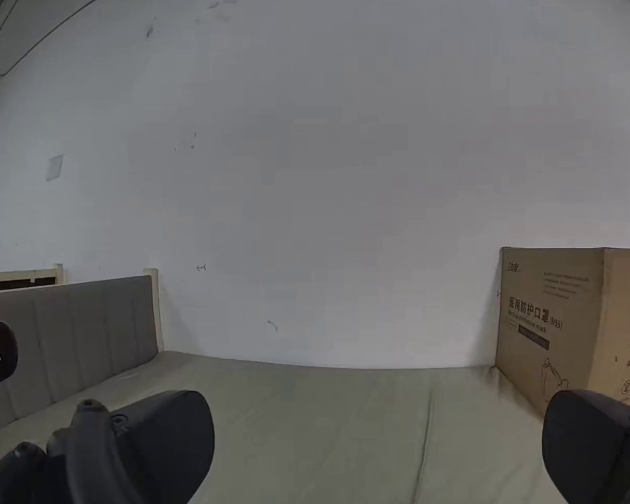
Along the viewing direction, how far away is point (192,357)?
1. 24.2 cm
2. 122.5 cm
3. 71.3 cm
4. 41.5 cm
2
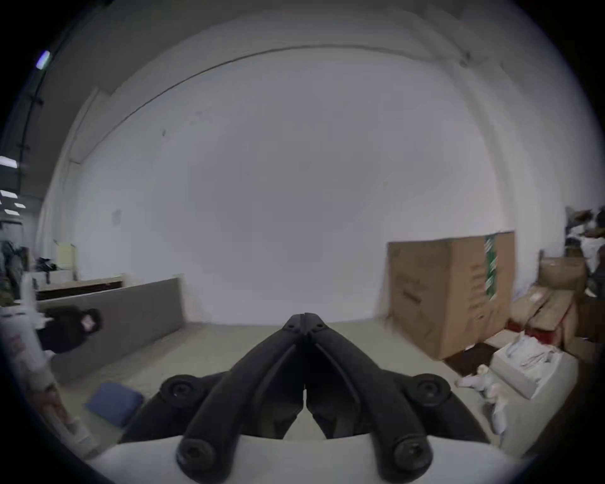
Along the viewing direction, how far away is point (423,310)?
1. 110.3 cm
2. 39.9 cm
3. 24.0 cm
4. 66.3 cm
4
